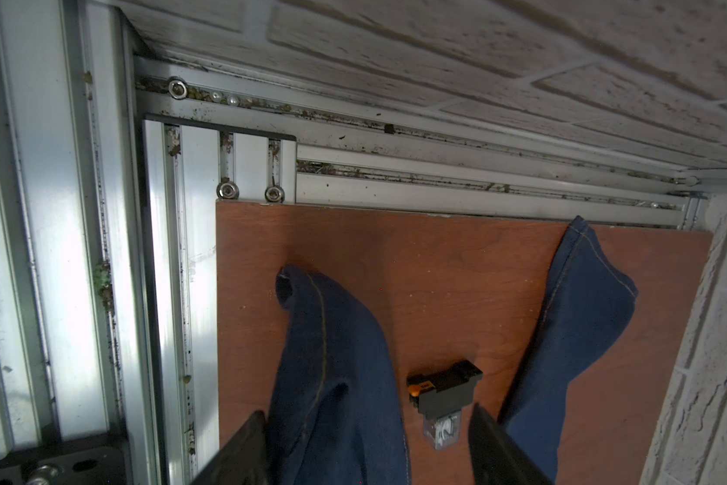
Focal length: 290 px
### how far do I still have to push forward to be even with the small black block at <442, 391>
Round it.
0.12 m

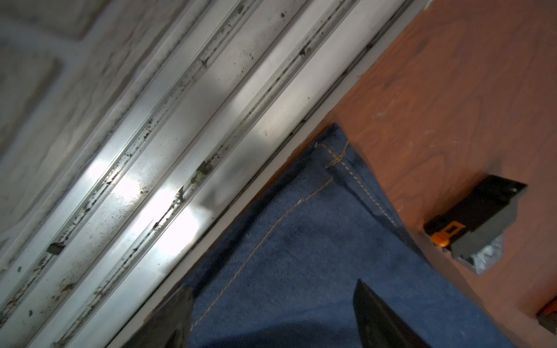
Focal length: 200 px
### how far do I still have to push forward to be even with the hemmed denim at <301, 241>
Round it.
0.03 m

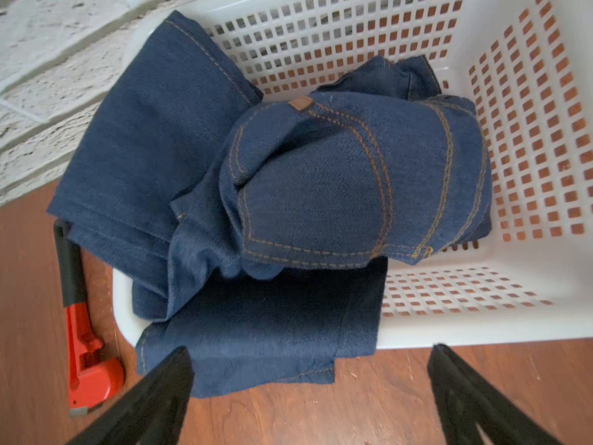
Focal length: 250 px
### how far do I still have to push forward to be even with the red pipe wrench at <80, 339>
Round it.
0.14 m

